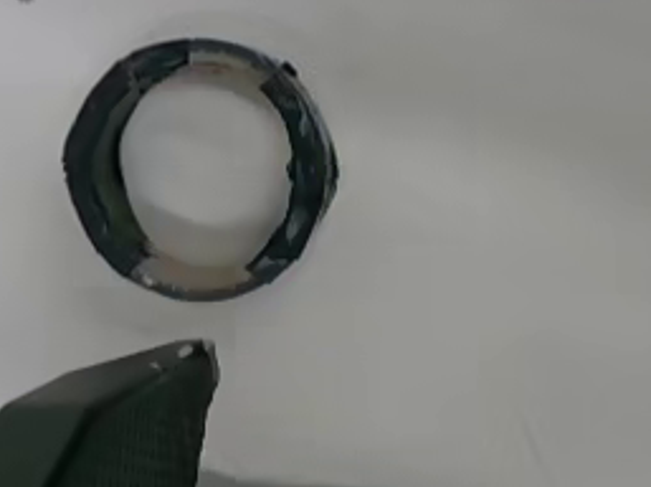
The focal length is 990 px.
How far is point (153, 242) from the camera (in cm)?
18.0
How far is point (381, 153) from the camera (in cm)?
17.5
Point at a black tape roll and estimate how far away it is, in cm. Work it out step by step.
Position in the image: (92, 171)
Edge pixels: (140, 49), (258, 285)
Apparent size = sqrt((258 - 140)^2 + (285 - 49)^2) = 264 px
Physical size ≈ 4.4 cm
Depth = focal length * physical size / apparent size = 990 * 4.4 / 264 = 16.5 cm
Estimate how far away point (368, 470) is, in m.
0.190
